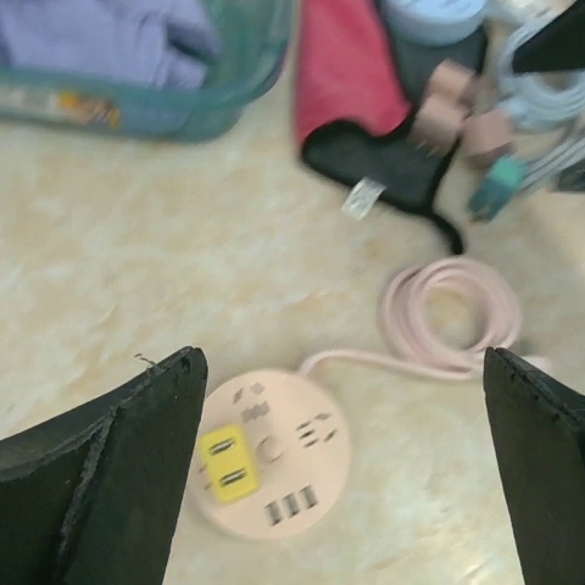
the socket at (288, 455) approach depth from fingertips: 6 cm
left or right from the jaws to the socket at (288, 455): left
